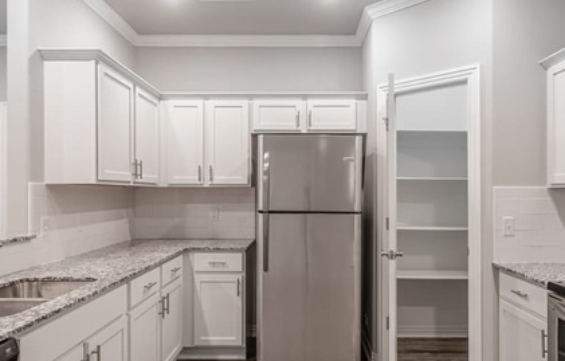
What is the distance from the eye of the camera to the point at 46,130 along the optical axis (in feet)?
8.59

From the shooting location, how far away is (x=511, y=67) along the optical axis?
2.94 metres

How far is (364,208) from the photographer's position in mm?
3855

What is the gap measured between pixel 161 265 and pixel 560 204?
260cm

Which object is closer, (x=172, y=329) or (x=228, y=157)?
(x=172, y=329)

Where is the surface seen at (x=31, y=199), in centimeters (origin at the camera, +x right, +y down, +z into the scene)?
(-146, 11, 252)

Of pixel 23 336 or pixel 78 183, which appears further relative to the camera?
pixel 78 183

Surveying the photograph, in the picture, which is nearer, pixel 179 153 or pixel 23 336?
pixel 23 336

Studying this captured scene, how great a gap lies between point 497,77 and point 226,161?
218 cm

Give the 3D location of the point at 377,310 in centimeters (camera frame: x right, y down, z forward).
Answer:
(74, 102, 344)

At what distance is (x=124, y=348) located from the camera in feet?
7.40

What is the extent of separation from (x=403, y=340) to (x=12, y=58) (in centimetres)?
380

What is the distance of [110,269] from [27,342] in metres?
1.01

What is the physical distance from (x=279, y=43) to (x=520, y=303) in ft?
9.76

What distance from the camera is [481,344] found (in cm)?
288

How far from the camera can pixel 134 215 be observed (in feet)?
13.8

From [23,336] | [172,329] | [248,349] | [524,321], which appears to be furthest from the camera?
[248,349]

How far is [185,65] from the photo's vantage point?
429cm

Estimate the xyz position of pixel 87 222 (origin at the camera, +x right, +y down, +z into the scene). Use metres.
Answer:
(-1.43, 0.31, 3.18)

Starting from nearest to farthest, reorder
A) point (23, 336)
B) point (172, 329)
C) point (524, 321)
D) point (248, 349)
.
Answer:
point (23, 336)
point (524, 321)
point (172, 329)
point (248, 349)

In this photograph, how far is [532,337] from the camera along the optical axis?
7.92ft

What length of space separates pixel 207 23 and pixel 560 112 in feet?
9.10

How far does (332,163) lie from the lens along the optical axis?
3.37 metres
